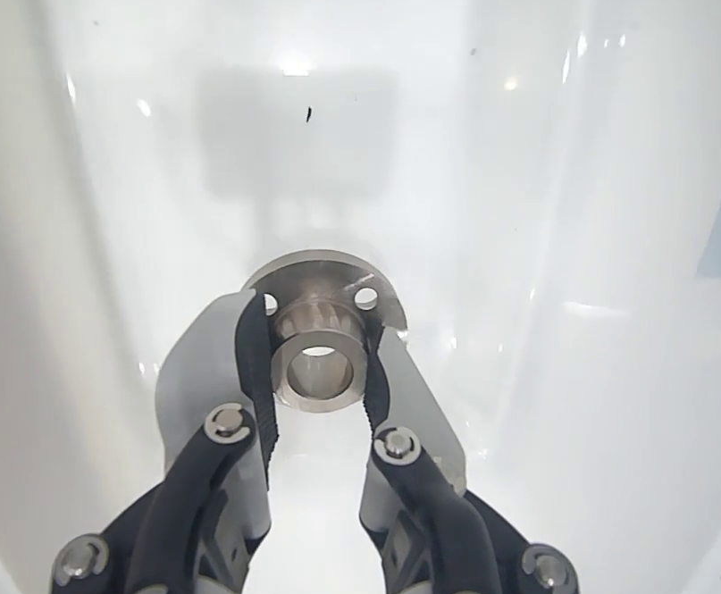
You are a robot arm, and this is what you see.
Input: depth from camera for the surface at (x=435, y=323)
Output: Roughly 18.6 centimeters.
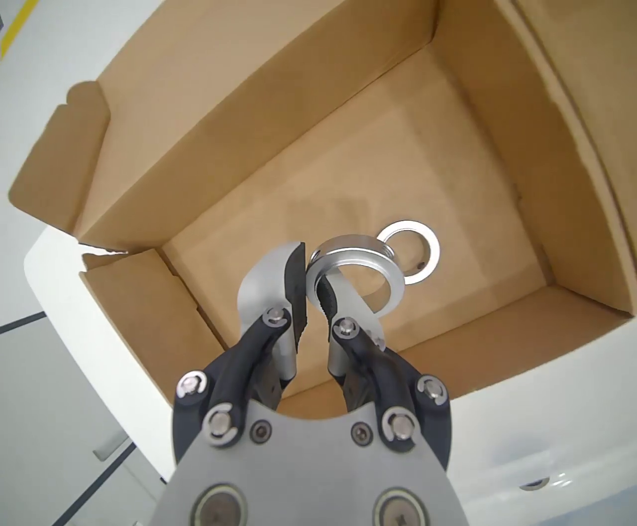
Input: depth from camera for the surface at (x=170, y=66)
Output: Roughly 21.1 centimeters.
